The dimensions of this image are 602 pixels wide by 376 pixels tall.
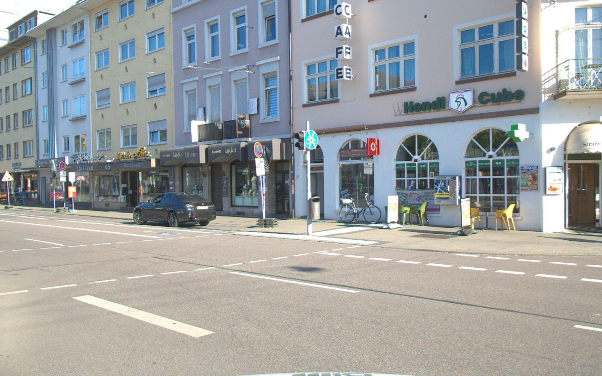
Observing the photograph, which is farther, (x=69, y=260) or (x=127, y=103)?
(x=127, y=103)

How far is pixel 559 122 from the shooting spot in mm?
16406

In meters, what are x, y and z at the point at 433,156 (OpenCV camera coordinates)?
(5.69, -1.22, 22.69)

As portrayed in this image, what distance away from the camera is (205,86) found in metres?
28.9

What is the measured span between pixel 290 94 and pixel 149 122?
1290 cm

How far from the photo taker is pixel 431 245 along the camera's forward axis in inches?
503

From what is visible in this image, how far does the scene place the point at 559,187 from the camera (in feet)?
53.7

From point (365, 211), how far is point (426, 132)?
376 cm

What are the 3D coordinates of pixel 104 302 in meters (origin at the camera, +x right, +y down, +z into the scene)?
(-2.65, 1.48, 6.65)

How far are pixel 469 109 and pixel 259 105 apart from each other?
11.3 metres

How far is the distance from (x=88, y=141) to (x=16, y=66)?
16.9m

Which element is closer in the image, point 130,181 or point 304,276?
point 304,276

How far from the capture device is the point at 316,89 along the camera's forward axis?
23.5 m

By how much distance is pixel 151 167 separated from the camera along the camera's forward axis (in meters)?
32.9

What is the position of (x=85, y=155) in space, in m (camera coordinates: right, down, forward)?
(-17.59, -2.26, 40.32)

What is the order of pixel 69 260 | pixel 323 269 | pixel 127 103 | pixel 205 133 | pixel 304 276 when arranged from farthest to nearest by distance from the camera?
pixel 127 103
pixel 205 133
pixel 69 260
pixel 323 269
pixel 304 276

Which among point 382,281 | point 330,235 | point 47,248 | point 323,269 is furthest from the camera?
point 330,235

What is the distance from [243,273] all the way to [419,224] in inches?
424

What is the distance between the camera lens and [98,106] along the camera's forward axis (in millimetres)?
37718

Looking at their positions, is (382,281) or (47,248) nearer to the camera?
(382,281)

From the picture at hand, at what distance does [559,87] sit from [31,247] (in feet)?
53.5

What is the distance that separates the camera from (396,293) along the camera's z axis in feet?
23.3

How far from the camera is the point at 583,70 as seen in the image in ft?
52.9
